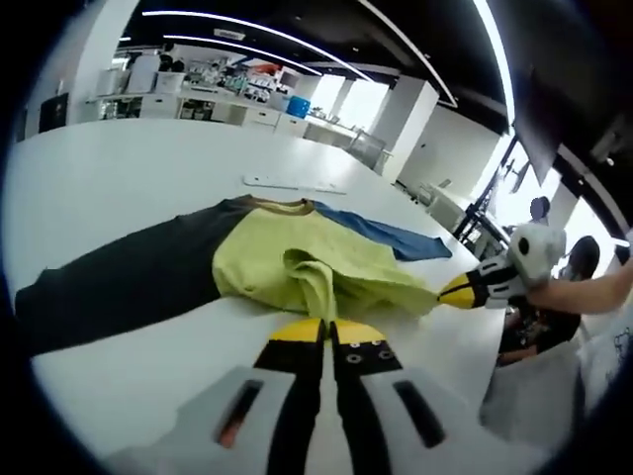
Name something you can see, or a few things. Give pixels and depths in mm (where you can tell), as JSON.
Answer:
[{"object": "white table", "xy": [129, 168]}, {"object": "pale strip", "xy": [294, 185], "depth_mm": 485}, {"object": "garment", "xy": [287, 272]}]

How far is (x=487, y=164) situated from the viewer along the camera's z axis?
11.564 feet

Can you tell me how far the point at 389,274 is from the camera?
310 mm

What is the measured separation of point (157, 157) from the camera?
345 mm

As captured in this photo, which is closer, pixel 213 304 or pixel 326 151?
pixel 213 304

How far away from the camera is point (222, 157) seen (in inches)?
18.32

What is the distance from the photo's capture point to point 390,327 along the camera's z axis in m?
0.244

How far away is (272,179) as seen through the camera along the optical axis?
464mm

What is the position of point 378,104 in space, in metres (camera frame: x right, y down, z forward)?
(1.460, -3.491, 4.838)

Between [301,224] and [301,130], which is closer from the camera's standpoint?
[301,224]

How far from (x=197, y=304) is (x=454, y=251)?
0.703 meters

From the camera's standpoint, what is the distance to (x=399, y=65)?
3333mm

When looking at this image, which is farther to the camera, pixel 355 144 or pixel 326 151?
pixel 355 144

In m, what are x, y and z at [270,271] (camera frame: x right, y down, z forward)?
(-0.065, 0.048, 0.238)

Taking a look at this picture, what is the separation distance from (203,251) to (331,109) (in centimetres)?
691.9

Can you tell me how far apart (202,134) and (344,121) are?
5.839 meters

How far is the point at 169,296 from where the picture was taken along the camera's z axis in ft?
0.514

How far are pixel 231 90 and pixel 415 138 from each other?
16.059 ft
